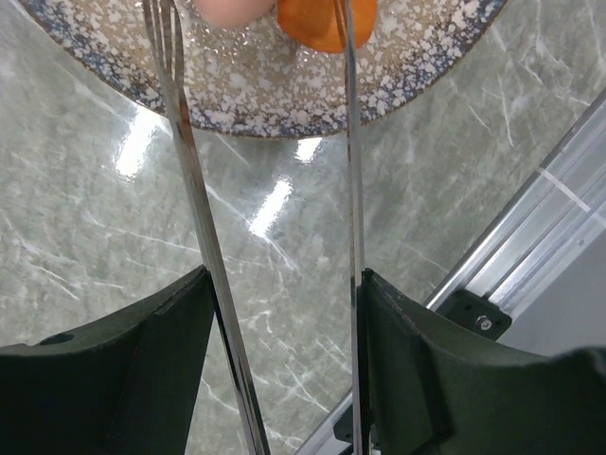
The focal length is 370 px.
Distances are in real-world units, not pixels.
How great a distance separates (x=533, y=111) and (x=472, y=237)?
100 mm

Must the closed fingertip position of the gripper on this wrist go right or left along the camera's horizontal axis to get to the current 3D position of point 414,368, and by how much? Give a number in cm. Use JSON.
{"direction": "right", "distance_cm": 2.9}

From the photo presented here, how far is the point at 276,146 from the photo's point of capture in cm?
23.9

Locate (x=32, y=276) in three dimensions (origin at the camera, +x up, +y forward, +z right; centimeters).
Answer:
(-3.2, 25.6, -18.8)

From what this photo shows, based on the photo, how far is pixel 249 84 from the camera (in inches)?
8.24

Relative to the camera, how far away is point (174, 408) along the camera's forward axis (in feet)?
0.337

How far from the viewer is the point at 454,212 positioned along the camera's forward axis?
28.1 centimetres

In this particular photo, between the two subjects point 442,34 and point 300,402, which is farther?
point 300,402

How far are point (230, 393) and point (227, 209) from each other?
0.606 feet

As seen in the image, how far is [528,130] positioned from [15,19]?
1.042 ft

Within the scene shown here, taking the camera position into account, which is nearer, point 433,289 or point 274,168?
point 274,168

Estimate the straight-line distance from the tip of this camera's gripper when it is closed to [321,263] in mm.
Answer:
138

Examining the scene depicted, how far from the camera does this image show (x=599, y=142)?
26.9cm

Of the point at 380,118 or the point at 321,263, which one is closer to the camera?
the point at 380,118

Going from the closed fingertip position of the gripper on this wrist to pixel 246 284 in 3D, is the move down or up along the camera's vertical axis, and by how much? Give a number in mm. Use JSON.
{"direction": "down", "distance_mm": 24}

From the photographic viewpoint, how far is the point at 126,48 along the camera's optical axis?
0.191 metres

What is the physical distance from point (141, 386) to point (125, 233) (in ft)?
0.634

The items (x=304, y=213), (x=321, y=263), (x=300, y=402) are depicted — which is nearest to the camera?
(x=304, y=213)

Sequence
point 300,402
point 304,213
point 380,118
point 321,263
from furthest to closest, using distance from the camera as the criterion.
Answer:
point 300,402 > point 321,263 > point 304,213 > point 380,118

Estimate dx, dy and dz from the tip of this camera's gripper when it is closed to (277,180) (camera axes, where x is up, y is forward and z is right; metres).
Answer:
(0.051, 0.101, -0.010)

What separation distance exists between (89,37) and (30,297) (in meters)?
0.188

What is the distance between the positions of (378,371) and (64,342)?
8.2 cm

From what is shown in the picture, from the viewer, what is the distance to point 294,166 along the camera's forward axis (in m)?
0.247

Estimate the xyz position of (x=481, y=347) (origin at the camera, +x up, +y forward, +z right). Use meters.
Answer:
(-0.023, 0.073, 0.036)

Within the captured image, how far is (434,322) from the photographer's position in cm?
9.0

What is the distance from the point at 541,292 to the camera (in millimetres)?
328

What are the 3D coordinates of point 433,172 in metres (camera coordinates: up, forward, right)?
(0.040, 0.264, 0.094)
